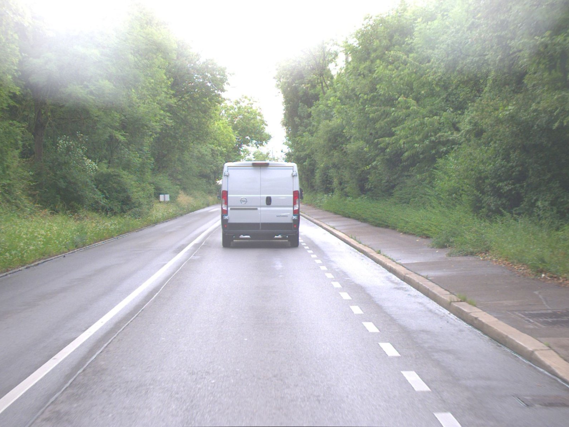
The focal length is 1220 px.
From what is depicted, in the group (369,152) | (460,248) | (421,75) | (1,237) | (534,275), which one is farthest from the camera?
(369,152)

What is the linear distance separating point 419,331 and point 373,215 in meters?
32.6

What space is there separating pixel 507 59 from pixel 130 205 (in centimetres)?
2874

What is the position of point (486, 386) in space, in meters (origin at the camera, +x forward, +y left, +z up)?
(9.99, -1.65, -1.41)

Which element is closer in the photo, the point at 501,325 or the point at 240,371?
the point at 240,371

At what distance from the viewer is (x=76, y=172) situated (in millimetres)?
46817

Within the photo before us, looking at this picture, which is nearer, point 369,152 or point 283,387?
point 283,387

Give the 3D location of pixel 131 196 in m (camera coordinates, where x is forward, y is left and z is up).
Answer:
(54.44, 6.83, 0.74)

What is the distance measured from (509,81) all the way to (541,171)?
7546 mm

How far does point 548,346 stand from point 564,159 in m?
16.0

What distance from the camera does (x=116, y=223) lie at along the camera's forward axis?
4628cm

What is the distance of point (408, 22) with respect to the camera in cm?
4201

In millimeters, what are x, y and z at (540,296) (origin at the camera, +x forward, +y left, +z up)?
(16106, -3377, -1095)

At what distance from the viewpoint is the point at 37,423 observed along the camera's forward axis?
827 cm

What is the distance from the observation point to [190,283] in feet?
66.4

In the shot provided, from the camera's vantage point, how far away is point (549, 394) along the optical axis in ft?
31.8

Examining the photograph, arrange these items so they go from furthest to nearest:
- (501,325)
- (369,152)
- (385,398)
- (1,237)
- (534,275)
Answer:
(369,152) > (1,237) > (534,275) > (501,325) > (385,398)

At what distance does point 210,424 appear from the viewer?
829 cm

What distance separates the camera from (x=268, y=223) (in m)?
30.6

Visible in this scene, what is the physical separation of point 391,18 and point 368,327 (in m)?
28.6

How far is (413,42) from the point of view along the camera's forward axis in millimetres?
41393

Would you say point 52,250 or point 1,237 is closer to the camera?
point 1,237

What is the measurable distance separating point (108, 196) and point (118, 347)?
3523cm
